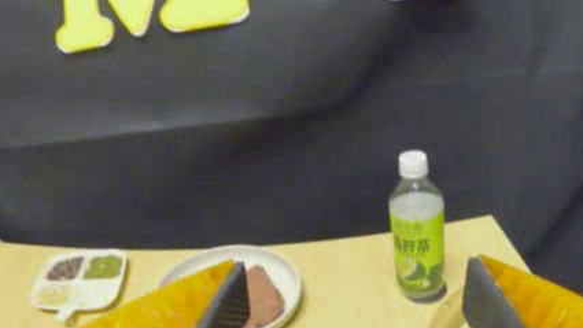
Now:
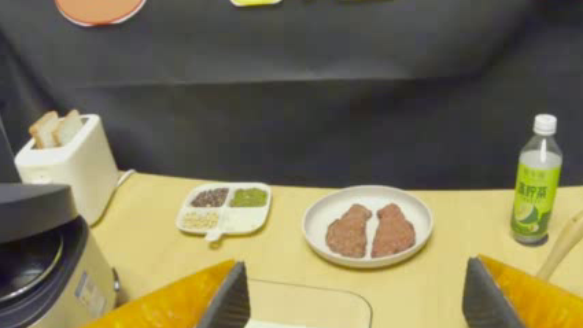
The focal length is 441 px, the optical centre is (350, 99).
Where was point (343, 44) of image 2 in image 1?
[189, 84]
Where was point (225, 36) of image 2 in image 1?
[62, 87]
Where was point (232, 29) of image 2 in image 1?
[68, 78]
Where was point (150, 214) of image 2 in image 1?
[7, 290]
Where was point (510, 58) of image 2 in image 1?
[380, 77]
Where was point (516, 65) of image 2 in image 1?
[392, 84]
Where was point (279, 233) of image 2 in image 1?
hidden
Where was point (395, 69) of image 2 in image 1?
[246, 105]
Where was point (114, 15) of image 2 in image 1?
out of view
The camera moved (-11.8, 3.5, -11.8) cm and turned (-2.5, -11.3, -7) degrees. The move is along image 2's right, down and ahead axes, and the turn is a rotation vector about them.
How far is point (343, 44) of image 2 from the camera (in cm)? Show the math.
Same point in image 1: (189, 84)
Lens distortion: too large to triangulate
Estimated depth ≈ 87.0 cm
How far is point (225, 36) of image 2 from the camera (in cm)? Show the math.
Same point in image 1: (62, 87)
Lens distortion: too large to triangulate
Estimated depth ≈ 86.6 cm
